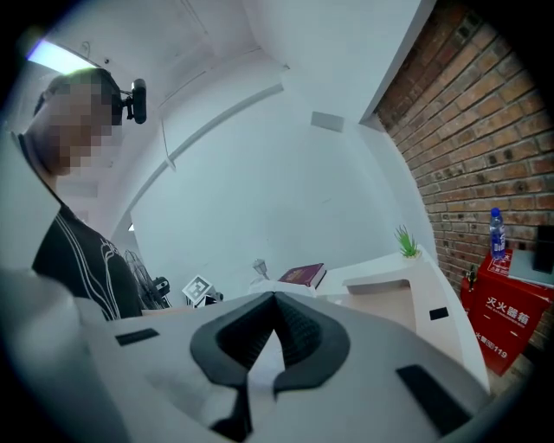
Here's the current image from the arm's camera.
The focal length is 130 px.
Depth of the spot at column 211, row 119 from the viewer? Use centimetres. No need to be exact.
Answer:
87 centimetres
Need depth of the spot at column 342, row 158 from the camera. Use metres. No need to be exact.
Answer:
0.78 metres
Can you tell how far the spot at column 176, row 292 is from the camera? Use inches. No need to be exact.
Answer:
40 inches
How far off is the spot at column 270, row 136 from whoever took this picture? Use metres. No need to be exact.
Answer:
0.85 metres
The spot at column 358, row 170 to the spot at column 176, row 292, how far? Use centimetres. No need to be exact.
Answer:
188 centimetres
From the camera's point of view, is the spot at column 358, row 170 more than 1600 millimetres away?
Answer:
no
